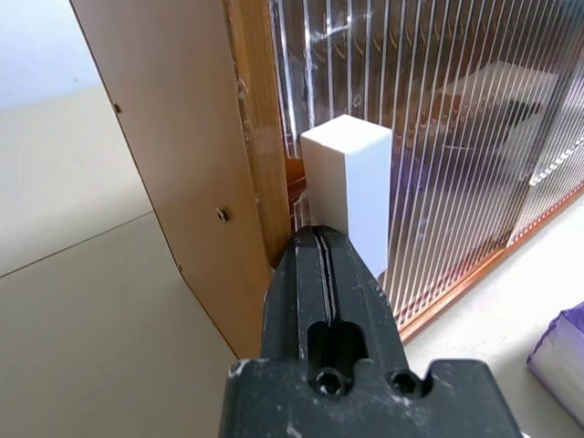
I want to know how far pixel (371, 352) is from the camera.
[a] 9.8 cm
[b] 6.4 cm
[b]
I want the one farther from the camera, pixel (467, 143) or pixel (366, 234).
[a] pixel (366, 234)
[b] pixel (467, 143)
[b]
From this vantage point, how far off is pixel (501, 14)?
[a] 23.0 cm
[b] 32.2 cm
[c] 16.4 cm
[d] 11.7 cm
[d]
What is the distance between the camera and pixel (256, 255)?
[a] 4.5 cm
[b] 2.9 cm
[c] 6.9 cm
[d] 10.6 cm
[d]
